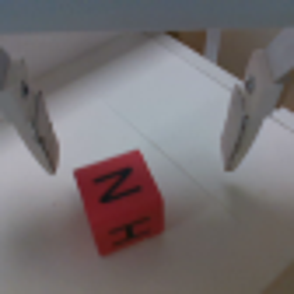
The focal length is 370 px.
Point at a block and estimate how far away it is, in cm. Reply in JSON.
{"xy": [127, 204], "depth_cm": 15.5}
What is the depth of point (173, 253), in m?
0.186
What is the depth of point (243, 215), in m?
0.197
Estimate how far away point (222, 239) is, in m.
0.190
